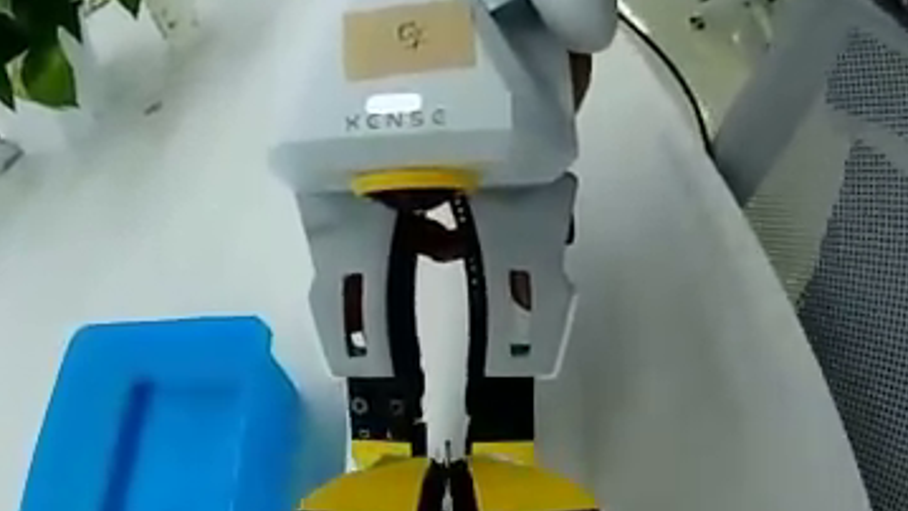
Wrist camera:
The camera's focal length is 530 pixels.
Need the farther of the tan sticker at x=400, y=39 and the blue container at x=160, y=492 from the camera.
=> The blue container.
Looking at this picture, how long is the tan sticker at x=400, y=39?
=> Approximately 1.0 inches.
